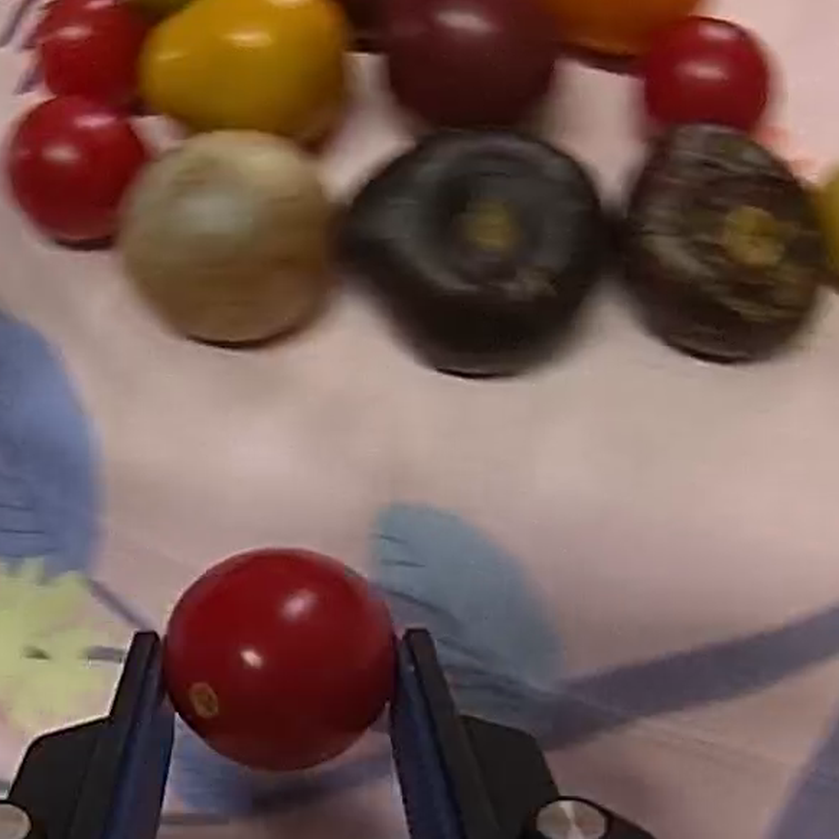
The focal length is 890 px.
Guess how far the dark red fruit at pixel (278, 647) is from the lens.
Around 0.107 meters

How wide must the gripper open to fit around the dark red fruit at pixel (278, 647)?
Around 0.029 meters

